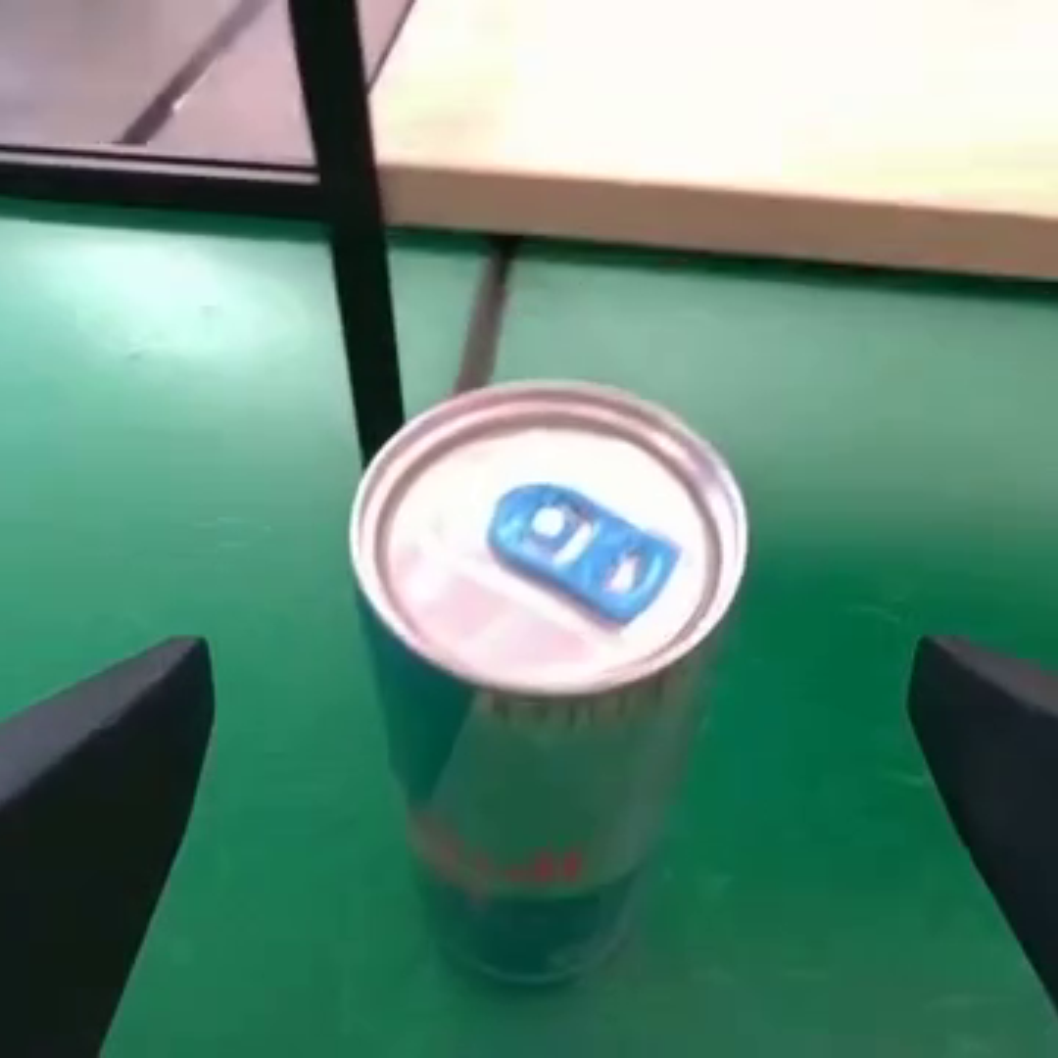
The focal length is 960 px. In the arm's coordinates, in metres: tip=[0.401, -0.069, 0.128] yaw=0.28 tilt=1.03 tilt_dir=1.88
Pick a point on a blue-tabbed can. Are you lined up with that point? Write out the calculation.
Blue-tabbed can: pixel (551, 674)
Spot straight below the gripper: (584, 739)
Gap right in the image ≈ -0.004 m
Gap up in the image ≈ 0.003 m
Image right, in the arm's axes = (cos(yaw), sin(yaw)) = (cos(0.28), sin(0.28)) = (0.961, 0.276)
Image up, in the arm's axes = (-sin(yaw), cos(yaw)) = (-0.276, 0.961)
Move = gap right × image right + gap up × image up = -0.004 × (0.961, 0.276) + 0.003 × (-0.276, 0.961) = (-0.005, 0.002) m
Goal = tip + move = (0.401, -0.069) + (-0.005, 0.002) = (0.396, -0.067) m
Length of the move = √((-0.005)² + 0.002²) = 0.005 m
Lined up (within 0.02 m)? 0.005 < 0.02, so yes
